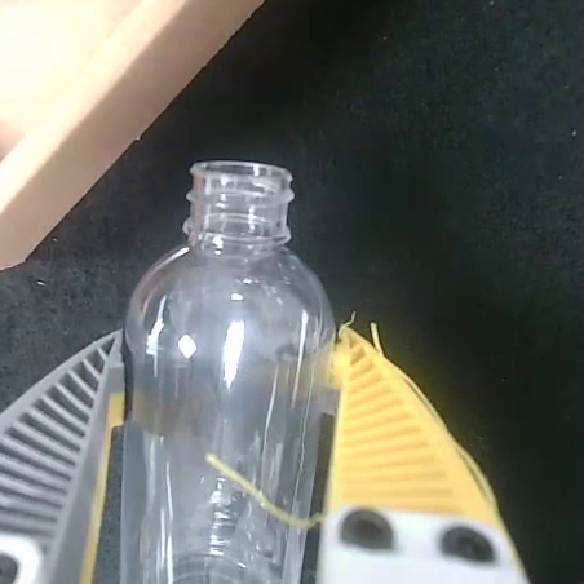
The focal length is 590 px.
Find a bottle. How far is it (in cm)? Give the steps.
Position in the image: (229, 326)
Edge pixels: (128, 371), (325, 375)
Size in the image = √((325 - 128)² + (375 - 371)²) = 197 px
Real size ≈ 4.0 cm
Depth = focal length × real size / size in the image = 590 × 4.0 / 197 = 12.0 cm
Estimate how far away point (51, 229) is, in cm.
17.5
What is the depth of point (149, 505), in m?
0.120
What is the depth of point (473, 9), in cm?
15.6
